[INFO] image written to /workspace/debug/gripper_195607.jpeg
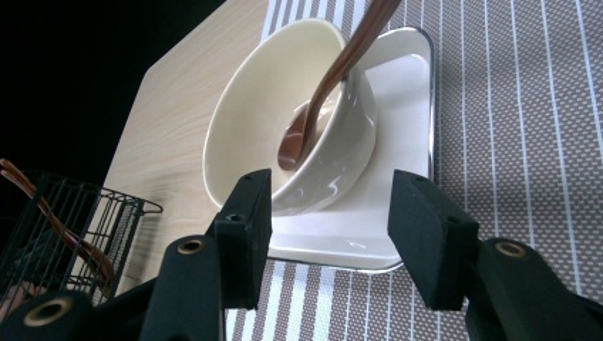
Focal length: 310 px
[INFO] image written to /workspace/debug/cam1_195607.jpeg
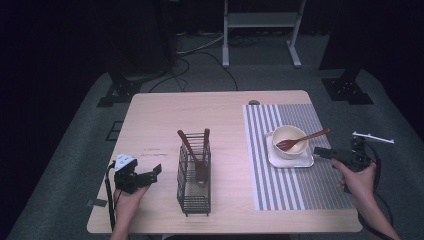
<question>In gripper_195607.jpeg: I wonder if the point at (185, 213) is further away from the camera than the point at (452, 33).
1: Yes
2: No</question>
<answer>1</answer>
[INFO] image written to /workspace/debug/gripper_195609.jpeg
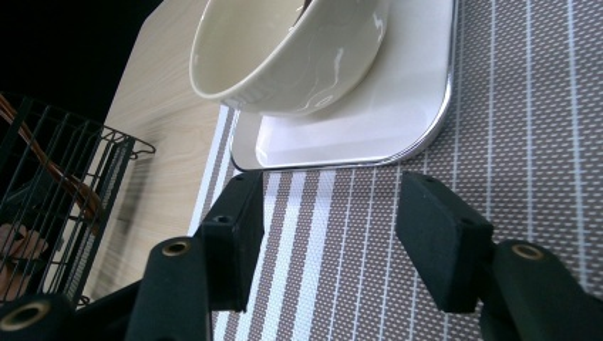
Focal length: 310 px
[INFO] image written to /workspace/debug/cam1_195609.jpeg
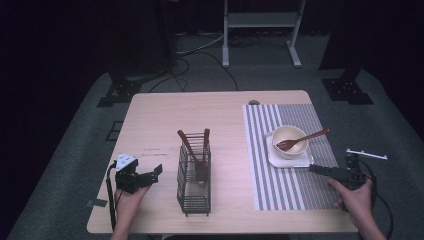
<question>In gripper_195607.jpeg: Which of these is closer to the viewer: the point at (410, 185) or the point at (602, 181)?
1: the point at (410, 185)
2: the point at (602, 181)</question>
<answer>1</answer>
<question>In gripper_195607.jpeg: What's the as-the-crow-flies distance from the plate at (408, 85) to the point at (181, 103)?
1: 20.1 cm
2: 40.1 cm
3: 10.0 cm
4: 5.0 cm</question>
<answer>2</answer>
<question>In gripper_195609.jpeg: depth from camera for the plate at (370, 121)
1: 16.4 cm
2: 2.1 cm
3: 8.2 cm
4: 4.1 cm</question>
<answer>1</answer>
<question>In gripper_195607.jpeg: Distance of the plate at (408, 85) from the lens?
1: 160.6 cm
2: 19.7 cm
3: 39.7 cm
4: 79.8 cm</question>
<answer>2</answer>
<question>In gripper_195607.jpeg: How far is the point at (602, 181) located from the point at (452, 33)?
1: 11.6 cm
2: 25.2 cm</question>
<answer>1</answer>
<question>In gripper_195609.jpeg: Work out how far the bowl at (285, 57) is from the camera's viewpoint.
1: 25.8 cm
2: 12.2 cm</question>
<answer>2</answer>
